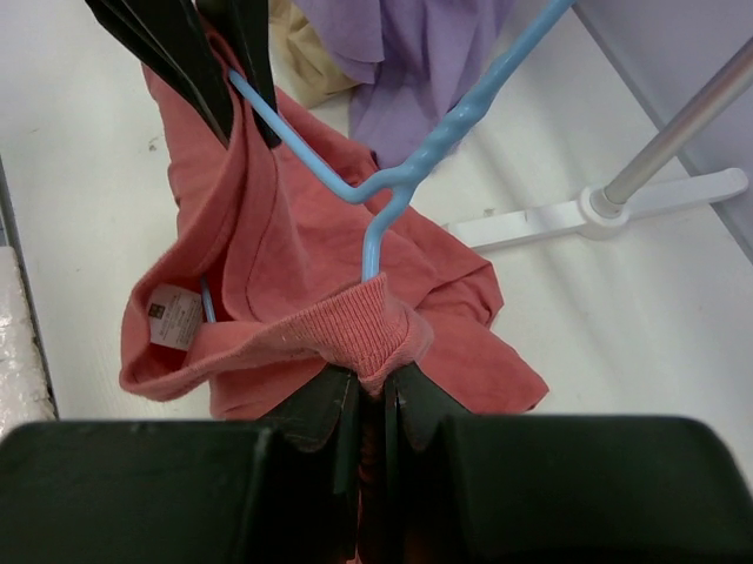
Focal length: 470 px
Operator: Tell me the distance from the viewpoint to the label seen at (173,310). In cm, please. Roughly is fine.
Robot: About 19 cm
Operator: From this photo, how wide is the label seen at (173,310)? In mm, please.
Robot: About 21 mm
